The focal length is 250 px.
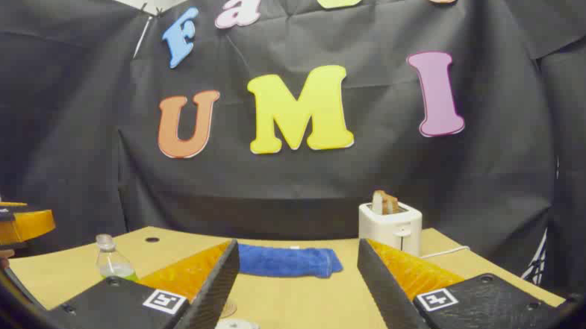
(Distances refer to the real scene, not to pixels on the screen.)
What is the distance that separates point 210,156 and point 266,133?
22.9cm

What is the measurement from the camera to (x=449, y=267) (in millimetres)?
427

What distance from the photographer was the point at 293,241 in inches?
30.43

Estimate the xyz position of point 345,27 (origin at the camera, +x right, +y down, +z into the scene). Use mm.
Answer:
(174, -505, 679)

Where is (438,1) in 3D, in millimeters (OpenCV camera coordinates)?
(467, -579, 507)

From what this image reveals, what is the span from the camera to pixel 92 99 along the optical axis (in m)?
0.789

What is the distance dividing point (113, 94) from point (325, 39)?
3.262ft

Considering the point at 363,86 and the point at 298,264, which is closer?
the point at 298,264

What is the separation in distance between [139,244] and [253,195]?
0.471m

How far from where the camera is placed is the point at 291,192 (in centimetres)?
75.2

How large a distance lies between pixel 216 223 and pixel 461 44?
1.048 meters

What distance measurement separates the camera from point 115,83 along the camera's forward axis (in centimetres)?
90.2

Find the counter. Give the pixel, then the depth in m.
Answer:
(305, 325), 0.339 m

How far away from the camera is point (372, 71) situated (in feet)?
2.135

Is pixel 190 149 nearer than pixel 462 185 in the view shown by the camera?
No

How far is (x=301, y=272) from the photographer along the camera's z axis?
21.40 inches

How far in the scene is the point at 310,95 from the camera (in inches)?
28.58

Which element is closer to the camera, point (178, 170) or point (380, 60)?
point (380, 60)
